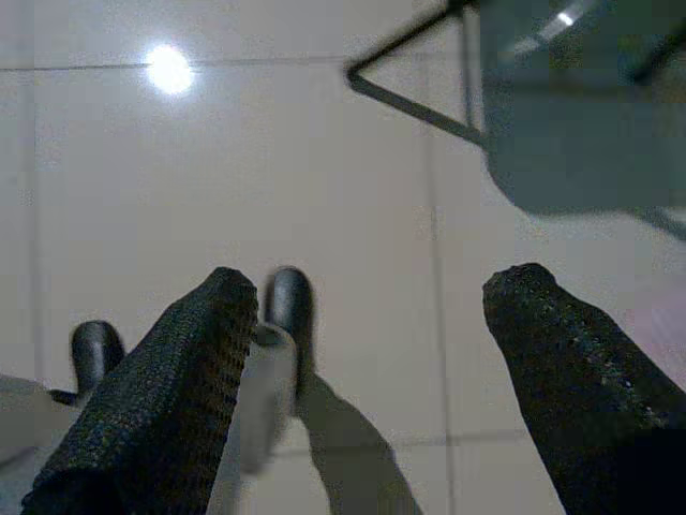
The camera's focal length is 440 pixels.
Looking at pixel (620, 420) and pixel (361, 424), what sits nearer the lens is pixel (620, 420).
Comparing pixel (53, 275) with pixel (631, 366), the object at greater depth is pixel (53, 275).
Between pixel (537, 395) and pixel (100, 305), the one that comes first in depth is pixel (537, 395).
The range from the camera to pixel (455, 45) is 0.673 m.
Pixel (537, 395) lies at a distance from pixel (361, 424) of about 0.611 m.
